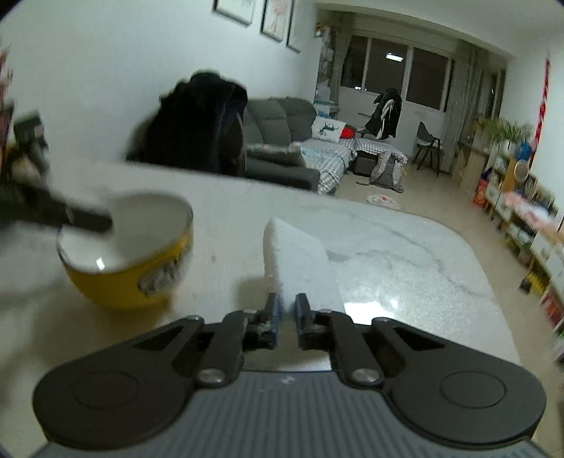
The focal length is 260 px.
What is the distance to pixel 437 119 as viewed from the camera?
3711mm

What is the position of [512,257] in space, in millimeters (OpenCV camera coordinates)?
(2080, 192, 1805)

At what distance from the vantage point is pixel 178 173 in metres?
0.470

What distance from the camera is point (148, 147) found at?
3.340 feet

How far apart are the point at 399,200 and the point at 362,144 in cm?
87.0

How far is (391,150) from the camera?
272.2cm

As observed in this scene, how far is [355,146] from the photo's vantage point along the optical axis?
2943 millimetres

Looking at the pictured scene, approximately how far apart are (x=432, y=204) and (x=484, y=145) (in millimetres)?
2001

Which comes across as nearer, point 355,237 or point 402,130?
point 355,237

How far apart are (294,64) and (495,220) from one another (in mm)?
2977

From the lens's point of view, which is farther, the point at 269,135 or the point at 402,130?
the point at 402,130

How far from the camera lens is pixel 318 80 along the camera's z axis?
3.651 m

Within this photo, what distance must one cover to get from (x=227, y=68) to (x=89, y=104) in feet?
3.675

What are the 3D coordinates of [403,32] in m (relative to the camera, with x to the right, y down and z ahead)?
(1.942, -3.515, 3.187)

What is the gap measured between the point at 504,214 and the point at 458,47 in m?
3.200

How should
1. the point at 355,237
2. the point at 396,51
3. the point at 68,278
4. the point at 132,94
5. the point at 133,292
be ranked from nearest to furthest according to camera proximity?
the point at 133,292 → the point at 68,278 → the point at 355,237 → the point at 132,94 → the point at 396,51

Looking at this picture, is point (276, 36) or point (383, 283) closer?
point (383, 283)

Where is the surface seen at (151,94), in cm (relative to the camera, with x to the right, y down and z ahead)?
(-69.6, -71.1, 104.4)

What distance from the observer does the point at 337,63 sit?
3806mm

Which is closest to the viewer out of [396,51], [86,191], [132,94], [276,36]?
[86,191]

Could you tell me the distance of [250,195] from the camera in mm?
405

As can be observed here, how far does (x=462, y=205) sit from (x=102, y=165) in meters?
3.426

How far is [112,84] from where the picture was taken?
79.9 cm
